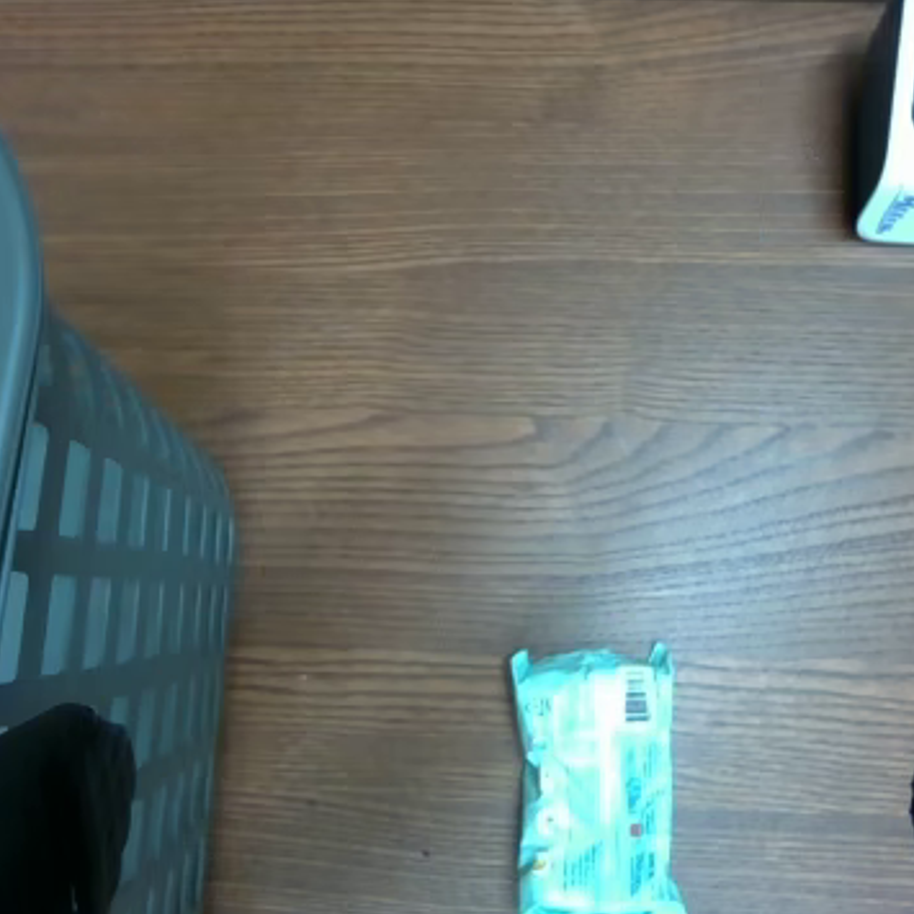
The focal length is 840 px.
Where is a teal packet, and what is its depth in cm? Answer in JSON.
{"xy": [590, 693], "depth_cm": 39.4}
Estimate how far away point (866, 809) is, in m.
0.403
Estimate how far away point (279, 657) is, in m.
0.420
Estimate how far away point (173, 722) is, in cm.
32.0
